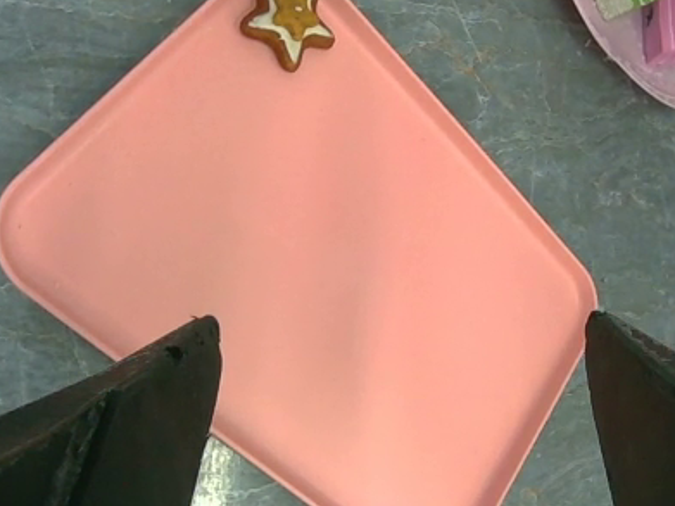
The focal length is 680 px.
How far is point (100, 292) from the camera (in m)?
0.30
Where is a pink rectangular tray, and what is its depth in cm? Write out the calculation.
Pixel: (401, 306)
Opposite edges: (122, 78), (507, 486)
Span in pixels = sqrt((507 - 122)^2 + (486 - 78)^2) = 561 px
True span ≈ 30.8 cm
Distance from the camera = focal length * true span / span in pixels = 680 * 30.8 / 561 = 37.3 cm
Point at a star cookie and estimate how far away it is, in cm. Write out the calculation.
Pixel: (285, 23)
Opposite edges: (248, 15), (332, 34)
Span in pixels = sqrt((332 - 248)^2 + (34 - 15)^2) = 86 px
True span ≈ 4.6 cm
Distance from the camera = focal length * true span / span in pixels = 680 * 4.6 / 86 = 36.4 cm
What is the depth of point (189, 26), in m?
0.33
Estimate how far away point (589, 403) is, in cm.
46.2
